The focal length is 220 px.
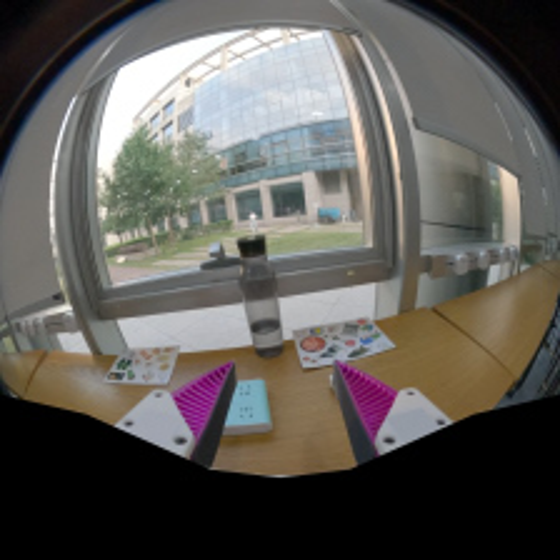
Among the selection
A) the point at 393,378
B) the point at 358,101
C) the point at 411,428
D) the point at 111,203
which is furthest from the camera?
the point at 111,203

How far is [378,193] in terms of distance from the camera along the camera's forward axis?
1.676ft

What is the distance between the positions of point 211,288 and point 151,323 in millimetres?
2388

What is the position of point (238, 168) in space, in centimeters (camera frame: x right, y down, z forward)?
(-11.0, -29.1, 51.6)

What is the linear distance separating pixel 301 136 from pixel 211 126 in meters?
0.250

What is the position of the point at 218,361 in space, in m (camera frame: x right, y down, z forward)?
(-0.138, 0.183, 0.453)

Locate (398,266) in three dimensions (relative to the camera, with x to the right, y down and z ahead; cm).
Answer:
(31.7, -3.5, 52.6)

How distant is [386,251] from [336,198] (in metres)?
0.200

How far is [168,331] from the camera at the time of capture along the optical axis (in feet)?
7.574

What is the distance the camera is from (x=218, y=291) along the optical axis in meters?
0.531

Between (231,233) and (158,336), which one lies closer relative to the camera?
(231,233)

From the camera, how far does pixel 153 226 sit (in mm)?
529

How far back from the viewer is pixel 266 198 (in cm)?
54.9

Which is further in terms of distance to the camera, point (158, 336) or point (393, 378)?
point (158, 336)

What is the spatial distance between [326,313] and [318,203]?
1943 mm

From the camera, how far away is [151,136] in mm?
441

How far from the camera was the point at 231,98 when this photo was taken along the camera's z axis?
441 mm

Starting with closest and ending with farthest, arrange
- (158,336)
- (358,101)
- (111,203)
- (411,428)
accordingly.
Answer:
1. (411,428)
2. (358,101)
3. (111,203)
4. (158,336)

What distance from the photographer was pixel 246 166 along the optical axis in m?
0.516

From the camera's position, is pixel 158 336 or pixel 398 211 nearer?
pixel 398 211

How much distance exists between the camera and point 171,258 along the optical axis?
1.846 ft

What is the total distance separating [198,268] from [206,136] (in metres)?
0.368

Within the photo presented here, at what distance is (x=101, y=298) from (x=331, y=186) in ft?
2.505
